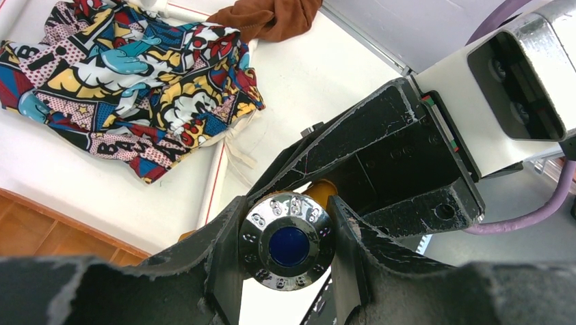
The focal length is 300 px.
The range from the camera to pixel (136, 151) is 44.0 cm.
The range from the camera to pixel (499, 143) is 12.8 cm.
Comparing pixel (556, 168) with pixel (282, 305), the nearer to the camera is pixel (282, 305).
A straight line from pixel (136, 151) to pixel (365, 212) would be 38.9 cm long.
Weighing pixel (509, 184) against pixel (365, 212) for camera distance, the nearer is pixel (365, 212).
